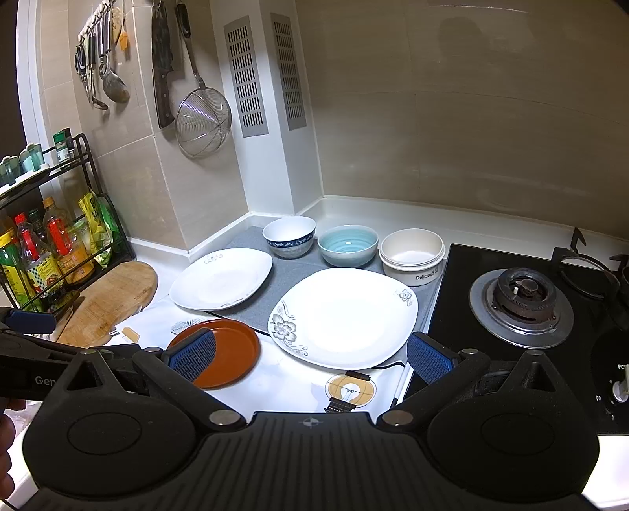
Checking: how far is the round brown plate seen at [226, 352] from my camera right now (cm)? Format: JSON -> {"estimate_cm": 43.0}
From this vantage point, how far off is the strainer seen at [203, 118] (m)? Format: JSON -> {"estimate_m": 0.547}
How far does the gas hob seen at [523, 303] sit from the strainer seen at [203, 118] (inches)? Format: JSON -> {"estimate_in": 27.4}
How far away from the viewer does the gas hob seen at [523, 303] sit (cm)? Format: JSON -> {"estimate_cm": 36.7}
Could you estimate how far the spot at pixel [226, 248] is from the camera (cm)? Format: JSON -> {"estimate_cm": 71.2}
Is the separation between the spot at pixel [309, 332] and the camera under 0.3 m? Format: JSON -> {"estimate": false}
